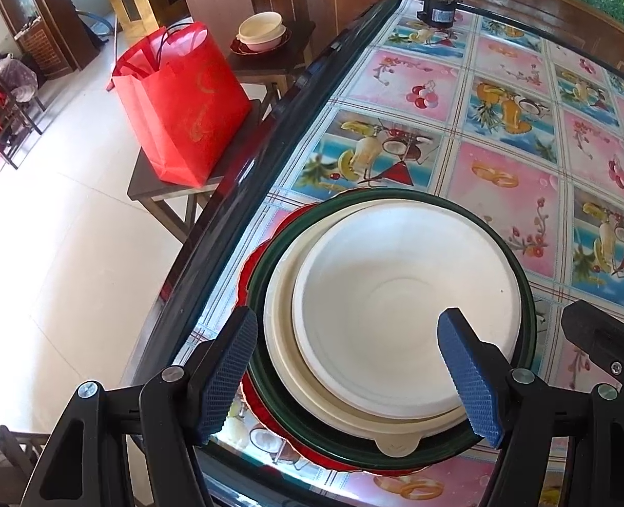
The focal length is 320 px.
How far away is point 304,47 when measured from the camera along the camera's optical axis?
0.851m

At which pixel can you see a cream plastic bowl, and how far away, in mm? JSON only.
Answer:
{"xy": [281, 335], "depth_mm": 164}

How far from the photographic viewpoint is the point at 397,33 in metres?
0.399

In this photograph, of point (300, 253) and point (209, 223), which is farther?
point (209, 223)

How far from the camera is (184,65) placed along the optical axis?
420mm

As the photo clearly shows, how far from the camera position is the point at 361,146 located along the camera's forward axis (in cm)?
30.6

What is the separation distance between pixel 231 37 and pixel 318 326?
155.1 cm

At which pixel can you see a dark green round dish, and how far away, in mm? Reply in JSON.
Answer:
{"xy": [527, 341], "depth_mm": 145}

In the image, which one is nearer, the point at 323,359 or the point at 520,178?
the point at 323,359

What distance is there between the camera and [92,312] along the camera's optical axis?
108.2cm

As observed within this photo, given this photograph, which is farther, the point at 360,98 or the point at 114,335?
the point at 114,335

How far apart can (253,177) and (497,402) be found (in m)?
0.283

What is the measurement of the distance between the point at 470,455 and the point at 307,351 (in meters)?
0.155

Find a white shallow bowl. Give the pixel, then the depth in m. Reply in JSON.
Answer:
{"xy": [401, 310], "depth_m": 0.202}

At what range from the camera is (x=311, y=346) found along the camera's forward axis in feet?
0.534

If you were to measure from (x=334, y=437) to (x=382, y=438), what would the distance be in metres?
0.023

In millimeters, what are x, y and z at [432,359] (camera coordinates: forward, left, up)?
(175, -72, -66)

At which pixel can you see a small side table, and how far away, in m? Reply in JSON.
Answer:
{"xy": [293, 38], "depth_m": 0.875}

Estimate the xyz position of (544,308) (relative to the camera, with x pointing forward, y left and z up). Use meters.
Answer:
(0.215, -0.197, -0.051)

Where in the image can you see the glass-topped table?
[504, 141]

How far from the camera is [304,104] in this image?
0.338 meters

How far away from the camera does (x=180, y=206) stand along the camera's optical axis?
1.054 metres

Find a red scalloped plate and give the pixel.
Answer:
[254, 257]
